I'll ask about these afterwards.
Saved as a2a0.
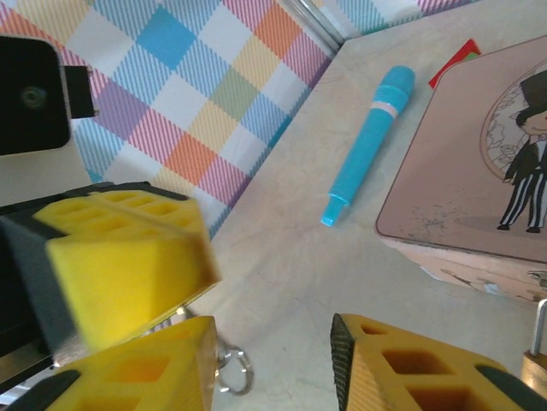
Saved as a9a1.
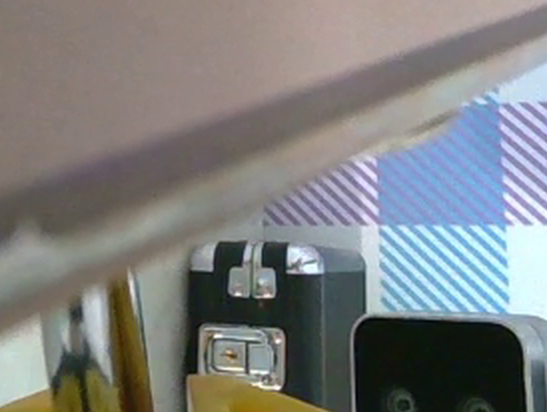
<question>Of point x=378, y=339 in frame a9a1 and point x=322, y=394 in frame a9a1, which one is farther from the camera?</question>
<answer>point x=322, y=394 in frame a9a1</answer>
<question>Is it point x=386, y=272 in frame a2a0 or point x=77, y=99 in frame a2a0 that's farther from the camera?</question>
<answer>point x=386, y=272 in frame a2a0</answer>
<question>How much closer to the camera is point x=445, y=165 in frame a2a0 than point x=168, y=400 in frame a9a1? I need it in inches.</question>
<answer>4.5</answer>
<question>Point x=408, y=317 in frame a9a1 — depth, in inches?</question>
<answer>7.7</answer>
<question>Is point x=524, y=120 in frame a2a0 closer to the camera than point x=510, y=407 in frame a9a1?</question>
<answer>No</answer>
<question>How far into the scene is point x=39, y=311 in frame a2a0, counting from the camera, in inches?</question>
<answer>4.3</answer>
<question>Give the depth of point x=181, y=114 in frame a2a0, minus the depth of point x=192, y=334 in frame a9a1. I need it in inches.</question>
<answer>13.3</answer>
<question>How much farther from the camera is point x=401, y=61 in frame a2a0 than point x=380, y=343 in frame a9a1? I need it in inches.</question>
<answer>13.0</answer>
